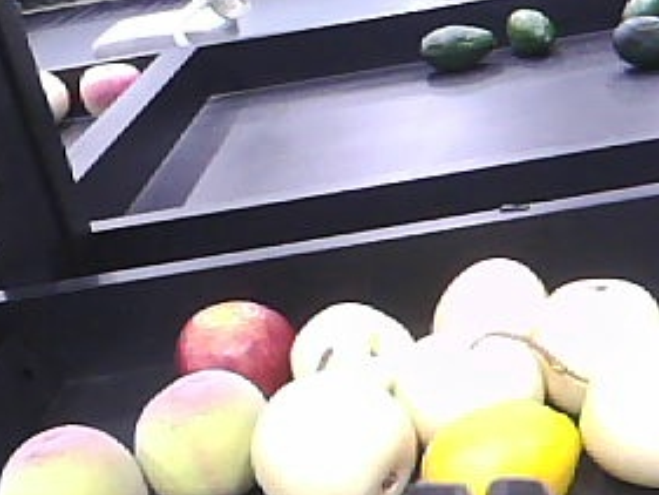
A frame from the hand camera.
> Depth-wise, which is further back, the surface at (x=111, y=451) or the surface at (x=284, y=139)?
The surface at (x=284, y=139)
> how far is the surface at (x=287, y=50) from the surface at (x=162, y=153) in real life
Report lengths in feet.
1.1 ft
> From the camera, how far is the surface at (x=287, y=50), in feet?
5.3 ft
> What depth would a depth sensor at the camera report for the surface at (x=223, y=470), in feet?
2.1 ft
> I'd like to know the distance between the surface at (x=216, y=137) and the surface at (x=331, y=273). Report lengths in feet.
2.1 ft
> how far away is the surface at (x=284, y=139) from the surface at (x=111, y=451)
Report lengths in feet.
2.5 ft
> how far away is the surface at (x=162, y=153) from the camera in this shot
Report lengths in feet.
4.5 ft
